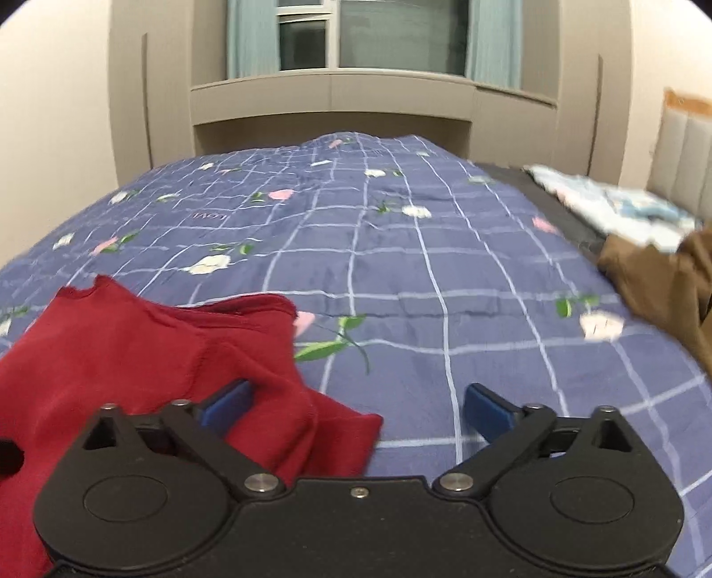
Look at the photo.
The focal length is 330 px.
**Does point (418, 202) appear deeper in the image than point (456, 344)? Return a boolean.**
true

**Straight-line distance, point (418, 202) to point (476, 285)? Give it in cm.**
22.4 cm

**Between point (95, 195) and point (260, 62), what's closest to the camera?**
point (95, 195)

**I need to know if point (350, 245) is closer than 50 cm to the camera. Return a boolean.**
true

**I want to know how far point (95, 195) is from point (456, 344). Give it in cm.**
185.9 cm

**Checking: how far is point (408, 425) from my camera right now? Give it in cm.**
14.6 cm

**What distance separates point (476, 285) from the camera? Give it in cm.**
25.6 cm

